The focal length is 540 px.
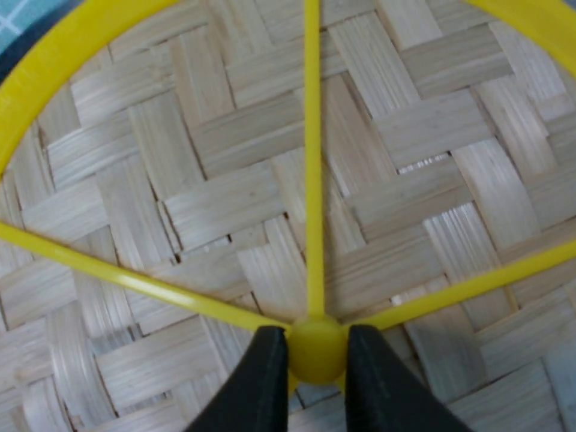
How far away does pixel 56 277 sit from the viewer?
0.137m

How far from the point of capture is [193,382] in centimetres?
12.8

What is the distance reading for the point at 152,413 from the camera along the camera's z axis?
0.129m

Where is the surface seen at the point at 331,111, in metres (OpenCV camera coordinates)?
(0.011, -0.026, 0.135)

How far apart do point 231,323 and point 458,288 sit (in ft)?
0.173

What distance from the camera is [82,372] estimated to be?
0.134 meters

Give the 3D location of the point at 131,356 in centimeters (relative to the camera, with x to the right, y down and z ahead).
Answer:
(-3.8, 3.4, 13.2)

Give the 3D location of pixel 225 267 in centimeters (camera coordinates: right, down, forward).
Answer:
(-1.5, 1.2, 12.9)

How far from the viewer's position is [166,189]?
13.2cm

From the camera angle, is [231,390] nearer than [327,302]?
Yes

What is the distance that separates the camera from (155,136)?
0.136 metres

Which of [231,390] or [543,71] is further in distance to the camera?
[543,71]

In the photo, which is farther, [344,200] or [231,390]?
[344,200]

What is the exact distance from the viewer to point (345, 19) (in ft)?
0.462

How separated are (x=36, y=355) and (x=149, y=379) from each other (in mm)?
31

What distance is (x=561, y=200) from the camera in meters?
0.128

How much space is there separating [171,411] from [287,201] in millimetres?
57

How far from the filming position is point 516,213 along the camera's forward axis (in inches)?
4.99

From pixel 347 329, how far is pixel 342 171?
3.7 centimetres

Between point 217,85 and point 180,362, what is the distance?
6.9 centimetres
